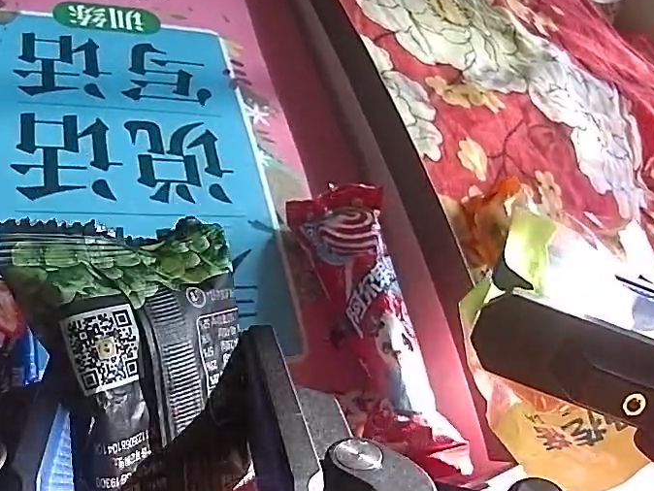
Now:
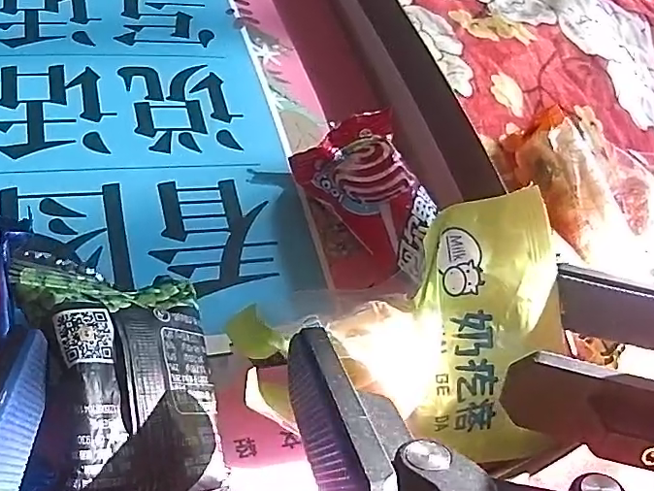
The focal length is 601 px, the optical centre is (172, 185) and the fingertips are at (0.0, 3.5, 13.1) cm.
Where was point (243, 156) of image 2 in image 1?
[231, 209]
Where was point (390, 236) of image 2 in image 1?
[346, 287]
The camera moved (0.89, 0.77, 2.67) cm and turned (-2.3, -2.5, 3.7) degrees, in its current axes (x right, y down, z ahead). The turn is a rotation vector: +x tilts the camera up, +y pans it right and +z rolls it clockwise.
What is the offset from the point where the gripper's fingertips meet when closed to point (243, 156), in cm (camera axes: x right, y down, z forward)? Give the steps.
Match in image 1: (231, 209)
Lens distortion: small
Without the rotation = (231, 209) rotated by (2.3, 2.5, -3.7) degrees = (258, 180)
Disparity in y = 180 - 156 = 24 px
Pixels from centre = 180 - 185 = -5 px
Depth = (focal length · move down - pixels from centre · move ahead) / disparity = (601 · 0.77 - (-5) · 2.67) / 24 = (462.77 - (-13.35)) / 24 = 476.12 / 24 = 19.8 cm
Right of the camera = (x - centre x) · depth / focal length = (243 - 172) · 19.8 / 601 = 2.3 cm
Down from the camera = (y - centre y) · depth / focal length = (156 - 185) · 19.8 / 601 = -1.0 cm
Offset = (right, down, depth) - fingertips = (2.3, -1.0, 19.8) - (0.0, 3.5, 13.1) = (2.3, -4.5, 6.7) cm
Would the fingertips close on that exact spot? no
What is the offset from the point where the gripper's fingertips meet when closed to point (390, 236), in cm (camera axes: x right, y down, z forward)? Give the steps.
Match in image 1: (346, 287)
Lens distortion: too large to triangulate
Estimated depth ≈ 17.0 cm
Right of the camera ≈ 6.5 cm
Down from the camera ≈ 1.5 cm
Offset = (right, down, depth) - fingertips = (6.5, 1.5, 17.0) - (0.0, 3.5, 13.1) = (6.5, -2.0, 3.9) cm
Would the fingertips close on that exact spot? no
